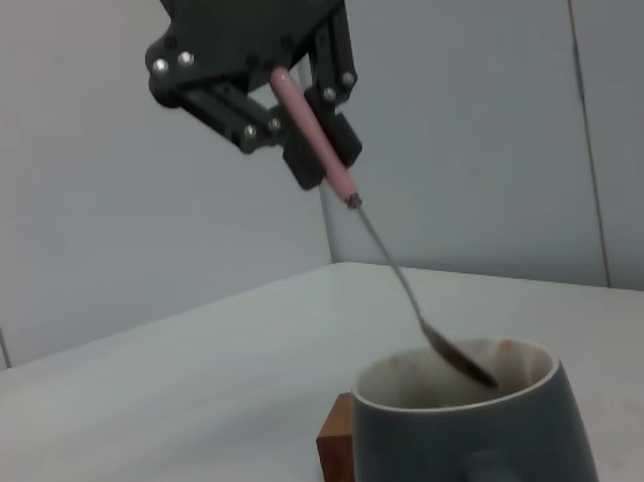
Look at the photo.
Query: I'm checking: the spot at (542,324) further than 1000 mm from the camera? (Y/N)
Result: N
Query: What distance is the spot at (42,159) from the camera at (millimeters)?
Result: ~834 mm
Query: Okay, the spot at (616,443) versus the spot at (362,108): which one's closer to the camera?
Result: the spot at (616,443)
Query: camera to the spot at (304,213) longer than camera to the spot at (491,274)? (Y/N)
Result: Y
Query: How far is the spot at (265,195) from where the picture was taken (millimeters)?
Result: ~983 mm
Query: What distance separates the spot at (265,195) from the spot at (42,159) (millimeters)?
Result: ~265 mm
Query: I want to know how far the spot at (616,443) is from the spot at (491,274). Give it in millimeters.
Result: ~445 mm
